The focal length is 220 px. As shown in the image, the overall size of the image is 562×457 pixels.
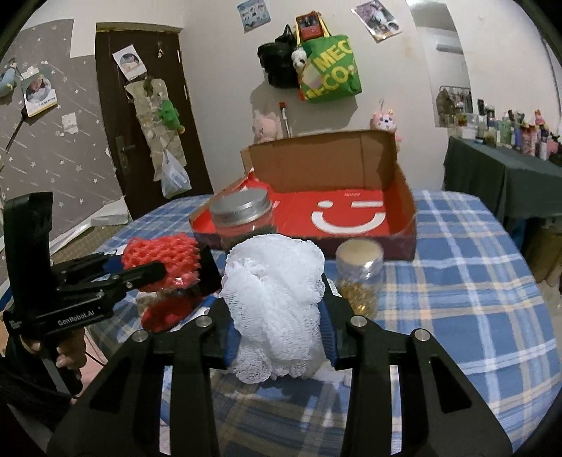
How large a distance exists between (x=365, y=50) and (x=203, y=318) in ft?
4.74

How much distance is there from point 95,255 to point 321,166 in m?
0.47

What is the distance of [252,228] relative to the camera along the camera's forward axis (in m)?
0.18

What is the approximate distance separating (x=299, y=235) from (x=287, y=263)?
25.1 cm

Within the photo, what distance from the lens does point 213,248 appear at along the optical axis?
14.71 inches

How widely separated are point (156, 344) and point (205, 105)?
1.83m

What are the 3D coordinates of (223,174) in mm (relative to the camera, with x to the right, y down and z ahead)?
(-475, -420, 1764)

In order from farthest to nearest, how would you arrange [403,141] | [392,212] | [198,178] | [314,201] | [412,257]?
[198,178] → [403,141] → [314,201] → [392,212] → [412,257]

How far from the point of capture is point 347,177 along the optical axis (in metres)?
0.48

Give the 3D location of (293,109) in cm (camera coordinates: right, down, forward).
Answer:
(9.4, -74.8, 127.1)

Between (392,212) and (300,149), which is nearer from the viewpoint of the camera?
(392,212)

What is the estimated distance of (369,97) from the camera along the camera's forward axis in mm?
1050

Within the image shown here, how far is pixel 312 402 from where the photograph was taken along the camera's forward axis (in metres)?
0.13

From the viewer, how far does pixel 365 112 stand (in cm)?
110.8

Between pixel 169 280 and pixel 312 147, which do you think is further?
pixel 312 147

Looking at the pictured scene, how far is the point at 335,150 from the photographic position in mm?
462

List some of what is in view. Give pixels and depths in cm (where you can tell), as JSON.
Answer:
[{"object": "white mesh sponge", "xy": [276, 292]}, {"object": "grey metal lid", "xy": [242, 218], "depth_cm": 17.6}]

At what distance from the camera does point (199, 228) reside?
38.3cm
